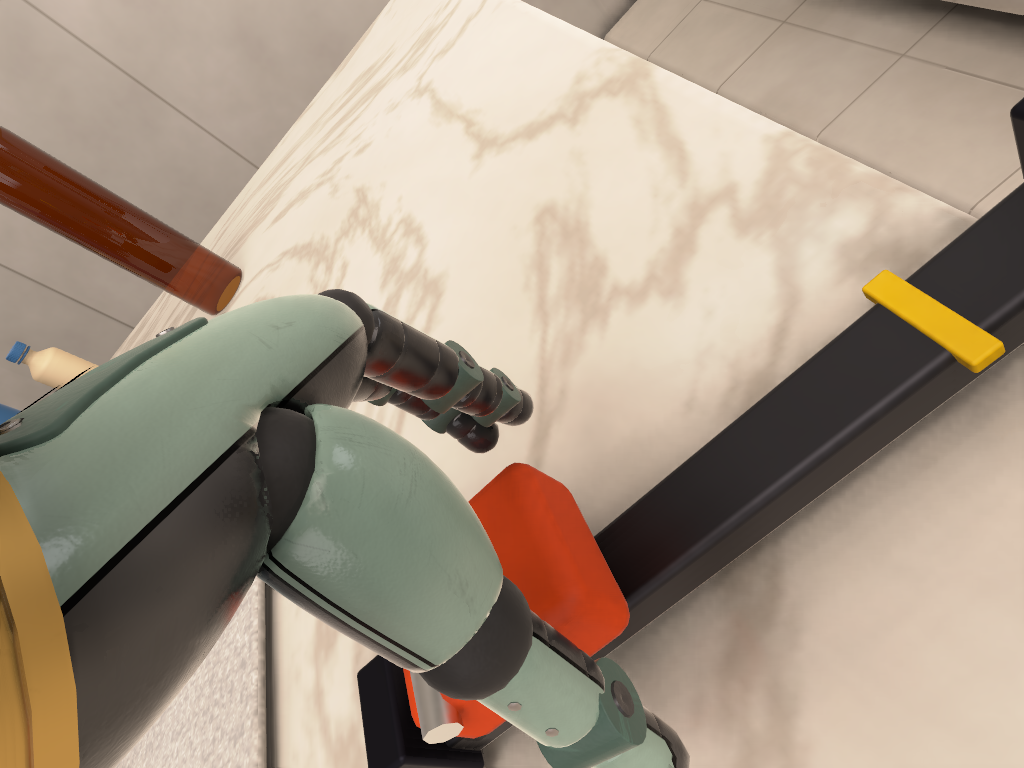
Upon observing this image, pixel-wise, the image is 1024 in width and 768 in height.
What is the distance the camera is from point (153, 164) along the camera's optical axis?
1.531 meters

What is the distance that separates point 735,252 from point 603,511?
0.108m

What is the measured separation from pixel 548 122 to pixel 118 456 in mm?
358

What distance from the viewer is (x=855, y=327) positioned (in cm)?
16.4

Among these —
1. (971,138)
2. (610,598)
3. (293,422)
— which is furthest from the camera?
(971,138)

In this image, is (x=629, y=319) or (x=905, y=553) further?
(x=629, y=319)

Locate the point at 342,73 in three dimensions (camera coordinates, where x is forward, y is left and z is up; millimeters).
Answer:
(782, 213, 391)

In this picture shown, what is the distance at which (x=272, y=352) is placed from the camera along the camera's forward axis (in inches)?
3.35

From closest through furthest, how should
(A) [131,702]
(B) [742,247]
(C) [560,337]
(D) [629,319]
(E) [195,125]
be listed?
(A) [131,702] → (B) [742,247] → (D) [629,319] → (C) [560,337] → (E) [195,125]

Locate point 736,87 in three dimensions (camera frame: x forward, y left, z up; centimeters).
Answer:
(120.5, -43.6, 57.5)

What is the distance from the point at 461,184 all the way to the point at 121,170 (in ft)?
4.888

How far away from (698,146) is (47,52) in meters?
1.640

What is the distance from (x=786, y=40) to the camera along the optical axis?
1170 millimetres

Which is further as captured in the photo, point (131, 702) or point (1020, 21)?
point (1020, 21)

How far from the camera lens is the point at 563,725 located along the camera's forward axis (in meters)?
0.096

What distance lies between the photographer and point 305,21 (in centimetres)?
144.7

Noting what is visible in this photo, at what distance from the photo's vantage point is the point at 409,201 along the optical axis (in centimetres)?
45.9

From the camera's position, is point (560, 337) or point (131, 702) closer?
point (131, 702)

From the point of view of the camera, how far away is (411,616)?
8.0 cm

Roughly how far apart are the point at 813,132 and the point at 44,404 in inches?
46.69

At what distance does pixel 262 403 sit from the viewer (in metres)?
0.077

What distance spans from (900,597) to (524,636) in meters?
0.111

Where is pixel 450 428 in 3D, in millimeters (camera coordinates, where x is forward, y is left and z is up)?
(183, 18, -13)
